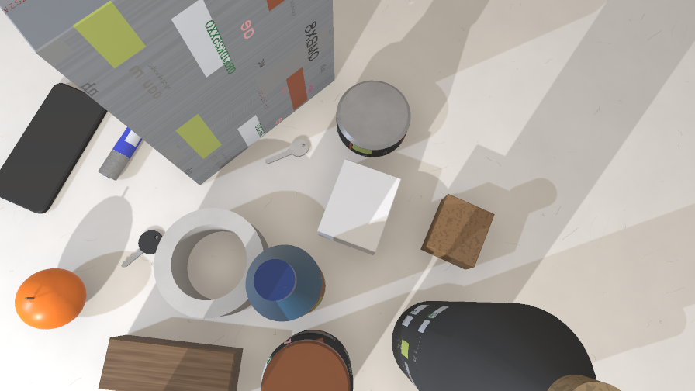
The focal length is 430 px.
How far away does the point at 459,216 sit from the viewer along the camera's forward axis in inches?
18.28

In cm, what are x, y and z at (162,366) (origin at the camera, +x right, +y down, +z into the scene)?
(-18.0, 16.7, 42.4)

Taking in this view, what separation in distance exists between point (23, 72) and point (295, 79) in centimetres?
35.0

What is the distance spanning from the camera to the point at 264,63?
397 mm

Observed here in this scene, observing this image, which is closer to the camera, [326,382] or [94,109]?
[326,382]

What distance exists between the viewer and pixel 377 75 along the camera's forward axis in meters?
0.541

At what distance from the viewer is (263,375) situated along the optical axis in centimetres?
37.0

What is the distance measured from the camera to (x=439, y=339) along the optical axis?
26.9 cm

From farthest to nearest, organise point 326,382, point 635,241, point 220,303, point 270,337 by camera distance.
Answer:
point 635,241, point 270,337, point 220,303, point 326,382

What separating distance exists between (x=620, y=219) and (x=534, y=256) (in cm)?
11.4

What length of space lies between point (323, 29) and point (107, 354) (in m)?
0.381

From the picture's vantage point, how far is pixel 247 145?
50.9 cm

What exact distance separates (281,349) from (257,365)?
4.12 inches

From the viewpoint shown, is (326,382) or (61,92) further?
(61,92)

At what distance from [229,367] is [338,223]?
0.178m

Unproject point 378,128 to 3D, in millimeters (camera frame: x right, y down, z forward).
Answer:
(35, -75, 487)

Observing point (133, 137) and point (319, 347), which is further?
point (133, 137)

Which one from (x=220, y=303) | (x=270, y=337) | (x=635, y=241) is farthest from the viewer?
(x=635, y=241)

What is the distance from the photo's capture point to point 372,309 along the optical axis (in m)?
0.475

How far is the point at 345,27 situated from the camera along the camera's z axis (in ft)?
1.822

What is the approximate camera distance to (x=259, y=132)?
19.82 inches

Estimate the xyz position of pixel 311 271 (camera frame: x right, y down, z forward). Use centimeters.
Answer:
(-3.0, 6.2, 35.7)

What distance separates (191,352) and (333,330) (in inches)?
5.73
